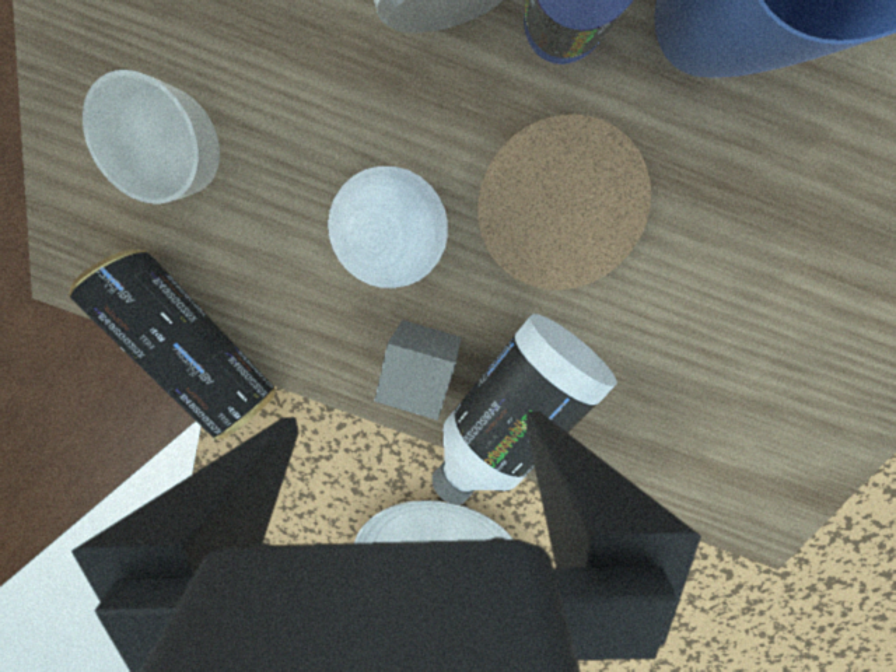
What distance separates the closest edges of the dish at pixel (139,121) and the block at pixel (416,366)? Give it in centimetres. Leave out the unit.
15.0
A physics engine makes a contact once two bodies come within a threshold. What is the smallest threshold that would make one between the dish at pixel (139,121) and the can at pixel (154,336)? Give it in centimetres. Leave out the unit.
3.4
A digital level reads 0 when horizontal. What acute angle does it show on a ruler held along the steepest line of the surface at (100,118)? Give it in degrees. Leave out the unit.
83
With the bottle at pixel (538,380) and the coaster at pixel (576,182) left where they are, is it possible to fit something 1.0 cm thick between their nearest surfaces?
yes
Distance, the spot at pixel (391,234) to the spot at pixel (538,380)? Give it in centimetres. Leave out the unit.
11.1
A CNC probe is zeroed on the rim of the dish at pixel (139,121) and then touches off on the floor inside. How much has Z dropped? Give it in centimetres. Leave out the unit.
2.0
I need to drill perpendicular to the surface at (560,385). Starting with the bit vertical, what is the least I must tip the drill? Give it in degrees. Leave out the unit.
6
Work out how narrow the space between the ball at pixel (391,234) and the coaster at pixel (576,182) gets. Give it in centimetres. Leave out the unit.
2.4
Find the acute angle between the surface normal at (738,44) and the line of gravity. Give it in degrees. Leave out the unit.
89
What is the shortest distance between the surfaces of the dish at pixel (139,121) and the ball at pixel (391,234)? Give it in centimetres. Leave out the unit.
8.7
